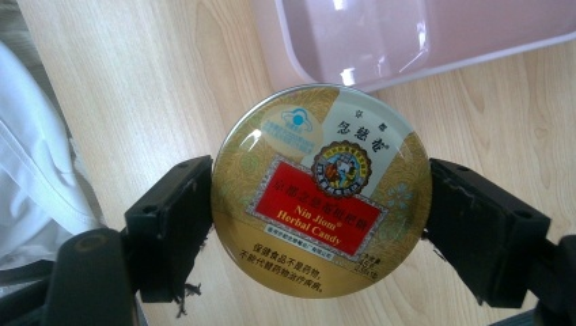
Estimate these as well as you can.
Operator: If the camera rolled a full turn around its lens axis, which side of the image would the white garment at (45, 209) be on, left or right?
A. left
B. right
Robot: A.
Operator: Does hugging the right side of the frame give more or less clearance from the white garment at (45, 209) than hugging the left side?
A. less
B. more
Robot: B.
